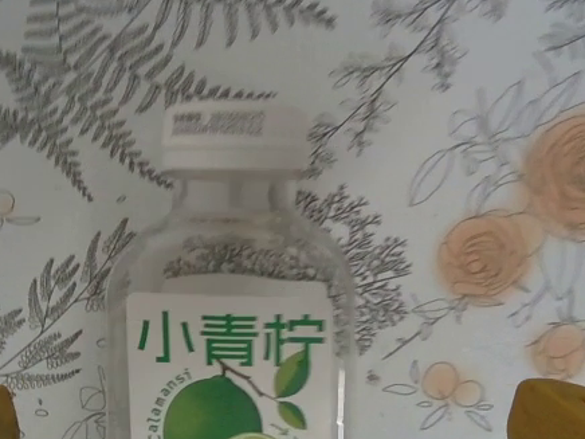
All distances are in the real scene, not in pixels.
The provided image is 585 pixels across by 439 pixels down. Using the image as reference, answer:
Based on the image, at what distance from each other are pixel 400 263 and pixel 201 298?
0.233 feet

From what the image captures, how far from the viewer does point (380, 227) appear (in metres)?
0.171

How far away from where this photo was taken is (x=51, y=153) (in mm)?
168

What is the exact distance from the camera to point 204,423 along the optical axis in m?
0.135

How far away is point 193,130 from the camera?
12.9 cm

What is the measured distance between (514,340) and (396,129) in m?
0.078

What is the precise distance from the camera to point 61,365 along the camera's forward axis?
175 mm

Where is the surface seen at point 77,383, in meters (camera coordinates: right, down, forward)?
(-0.074, 0.056, 0.176)

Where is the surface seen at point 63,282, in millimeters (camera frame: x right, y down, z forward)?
(-77, 21, 172)

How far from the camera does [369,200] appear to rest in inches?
6.71

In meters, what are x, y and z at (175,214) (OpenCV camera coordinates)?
(-0.038, -0.002, 0.167)

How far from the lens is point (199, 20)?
164 millimetres

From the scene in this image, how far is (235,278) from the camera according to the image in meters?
0.132

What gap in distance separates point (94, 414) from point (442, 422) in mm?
117

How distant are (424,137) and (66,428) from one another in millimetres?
155

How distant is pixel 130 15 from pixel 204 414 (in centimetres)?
12.2

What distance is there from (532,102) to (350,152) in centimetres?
5.7

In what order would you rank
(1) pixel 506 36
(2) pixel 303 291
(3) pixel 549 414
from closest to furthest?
(3) pixel 549 414 → (2) pixel 303 291 → (1) pixel 506 36

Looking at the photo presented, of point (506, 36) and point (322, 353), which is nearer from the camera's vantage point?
point (322, 353)

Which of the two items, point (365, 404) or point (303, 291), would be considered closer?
point (303, 291)

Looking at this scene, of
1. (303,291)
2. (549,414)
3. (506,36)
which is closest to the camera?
(549,414)

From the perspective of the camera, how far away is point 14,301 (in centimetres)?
17.3

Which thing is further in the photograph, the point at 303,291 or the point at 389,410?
the point at 389,410
